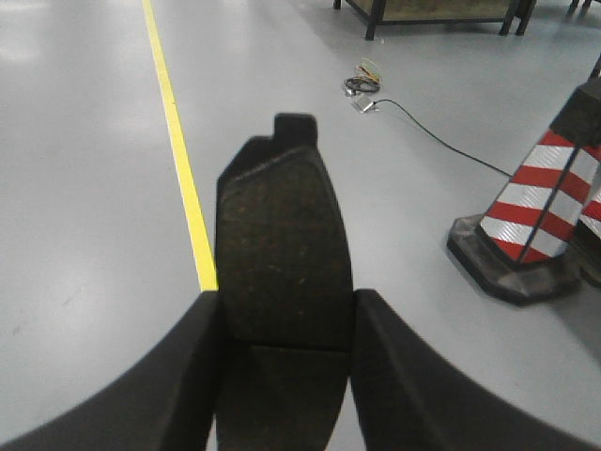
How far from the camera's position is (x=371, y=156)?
203.0cm

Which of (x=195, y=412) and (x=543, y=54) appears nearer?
(x=195, y=412)

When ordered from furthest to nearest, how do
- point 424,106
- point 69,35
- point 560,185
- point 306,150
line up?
point 69,35 > point 424,106 > point 560,185 > point 306,150

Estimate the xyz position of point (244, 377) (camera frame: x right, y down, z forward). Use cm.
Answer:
(-1.2, 4.8, 12.9)

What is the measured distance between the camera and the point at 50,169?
5.813 ft

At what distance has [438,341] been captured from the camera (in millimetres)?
1316

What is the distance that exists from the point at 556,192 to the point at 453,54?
1969 millimetres

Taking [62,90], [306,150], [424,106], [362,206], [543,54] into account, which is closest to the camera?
[306,150]

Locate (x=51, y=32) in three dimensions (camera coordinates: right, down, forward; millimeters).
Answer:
(-1412, -1023, 2763)

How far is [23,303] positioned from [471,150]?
1.865 meters

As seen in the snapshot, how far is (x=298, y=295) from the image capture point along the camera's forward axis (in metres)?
0.119

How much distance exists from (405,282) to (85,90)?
1.756 m

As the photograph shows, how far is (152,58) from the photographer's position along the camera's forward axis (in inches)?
102.00

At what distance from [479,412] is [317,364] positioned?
0.061 metres

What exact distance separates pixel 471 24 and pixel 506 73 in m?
0.853

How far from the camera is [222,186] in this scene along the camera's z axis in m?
0.130

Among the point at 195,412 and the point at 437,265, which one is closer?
the point at 195,412

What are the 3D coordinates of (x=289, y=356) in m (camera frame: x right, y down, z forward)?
(0.000, 0.042, 0.127)

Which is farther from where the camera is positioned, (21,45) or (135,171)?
(21,45)

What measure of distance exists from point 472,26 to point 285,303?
12.652 feet

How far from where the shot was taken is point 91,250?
4.840 feet

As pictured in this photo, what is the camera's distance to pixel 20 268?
1.401 meters

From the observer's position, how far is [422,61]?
2886 millimetres
